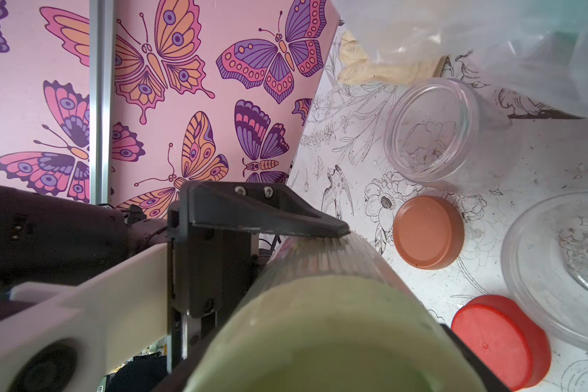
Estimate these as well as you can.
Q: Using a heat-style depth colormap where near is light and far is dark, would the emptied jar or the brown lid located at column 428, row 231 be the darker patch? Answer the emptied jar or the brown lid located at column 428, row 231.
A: The brown lid.
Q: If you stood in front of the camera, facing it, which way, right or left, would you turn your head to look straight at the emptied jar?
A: Left.
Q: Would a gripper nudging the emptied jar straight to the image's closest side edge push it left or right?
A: Right.
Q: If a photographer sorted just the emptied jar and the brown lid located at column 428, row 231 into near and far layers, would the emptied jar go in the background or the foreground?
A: The foreground.
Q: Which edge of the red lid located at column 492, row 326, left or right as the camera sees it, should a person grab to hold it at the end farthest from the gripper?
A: Right.
